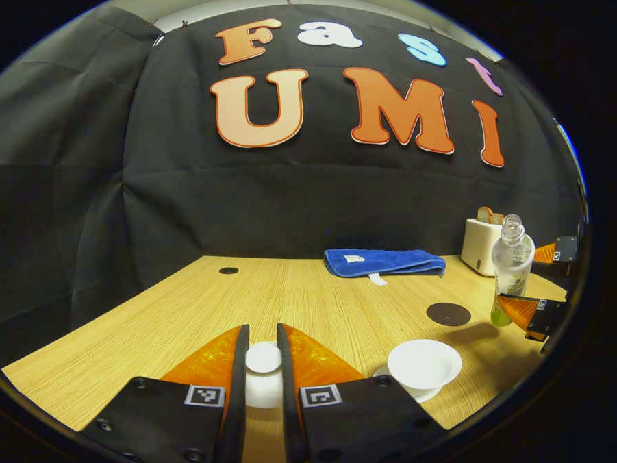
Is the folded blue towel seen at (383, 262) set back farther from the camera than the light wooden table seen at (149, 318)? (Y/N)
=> Y
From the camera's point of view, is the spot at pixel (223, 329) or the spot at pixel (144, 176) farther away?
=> The spot at pixel (144, 176)
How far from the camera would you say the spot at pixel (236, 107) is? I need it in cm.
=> 57.7 cm
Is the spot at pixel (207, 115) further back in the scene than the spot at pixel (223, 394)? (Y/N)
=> Y
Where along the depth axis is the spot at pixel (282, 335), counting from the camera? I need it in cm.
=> 12.4 cm
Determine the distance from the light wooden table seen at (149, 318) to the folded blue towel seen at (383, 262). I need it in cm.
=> 61.3 cm
